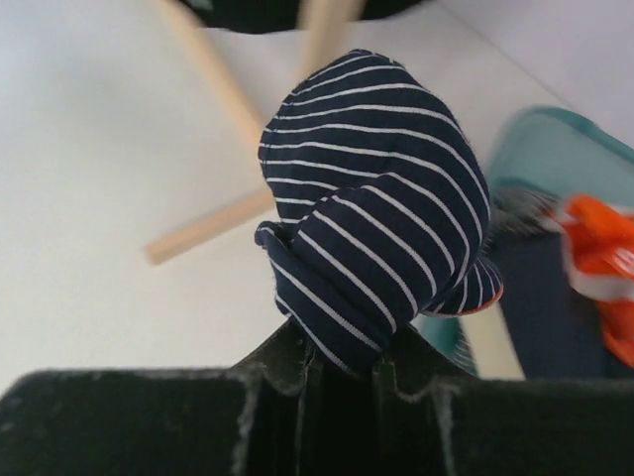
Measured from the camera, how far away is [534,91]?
0.538 meters

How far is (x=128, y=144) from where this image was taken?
41.3cm

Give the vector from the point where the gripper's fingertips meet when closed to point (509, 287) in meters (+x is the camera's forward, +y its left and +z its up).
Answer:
(0.214, -0.159, -0.026)

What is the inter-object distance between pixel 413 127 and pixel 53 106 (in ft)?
1.382

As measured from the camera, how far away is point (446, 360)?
3.11 inches

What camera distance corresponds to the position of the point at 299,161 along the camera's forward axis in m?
0.125

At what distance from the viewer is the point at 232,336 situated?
0.367 metres

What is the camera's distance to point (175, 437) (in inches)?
1.28

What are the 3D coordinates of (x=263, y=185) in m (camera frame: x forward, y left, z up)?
(0.421, 0.051, 0.050)

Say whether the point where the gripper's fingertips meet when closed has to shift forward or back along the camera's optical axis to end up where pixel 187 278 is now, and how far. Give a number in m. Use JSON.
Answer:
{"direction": "forward", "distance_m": 0.229}

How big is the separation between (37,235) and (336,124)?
1.137 feet

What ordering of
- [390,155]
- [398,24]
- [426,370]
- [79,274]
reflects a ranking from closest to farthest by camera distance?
[426,370] < [390,155] < [79,274] < [398,24]

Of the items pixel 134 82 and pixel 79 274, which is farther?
pixel 134 82

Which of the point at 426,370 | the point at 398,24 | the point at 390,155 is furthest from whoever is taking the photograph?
the point at 398,24

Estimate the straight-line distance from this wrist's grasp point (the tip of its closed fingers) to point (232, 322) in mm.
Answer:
243

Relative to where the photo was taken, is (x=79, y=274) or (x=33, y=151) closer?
(x=79, y=274)

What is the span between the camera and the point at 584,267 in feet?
1.234

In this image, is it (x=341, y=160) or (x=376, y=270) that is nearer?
(x=376, y=270)

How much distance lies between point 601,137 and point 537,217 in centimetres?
11.4

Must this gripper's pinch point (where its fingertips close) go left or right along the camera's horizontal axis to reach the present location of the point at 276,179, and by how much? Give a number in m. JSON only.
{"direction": "left", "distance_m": 0.023}

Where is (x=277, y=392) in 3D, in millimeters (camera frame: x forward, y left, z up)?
(34, 3, -12)

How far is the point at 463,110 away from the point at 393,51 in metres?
0.113

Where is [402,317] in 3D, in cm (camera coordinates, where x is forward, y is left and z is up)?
(9.2, -1.9, -1.7)

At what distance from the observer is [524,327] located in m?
0.361

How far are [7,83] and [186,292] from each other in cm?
26.0

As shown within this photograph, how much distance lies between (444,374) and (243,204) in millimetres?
341

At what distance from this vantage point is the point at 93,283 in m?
0.365
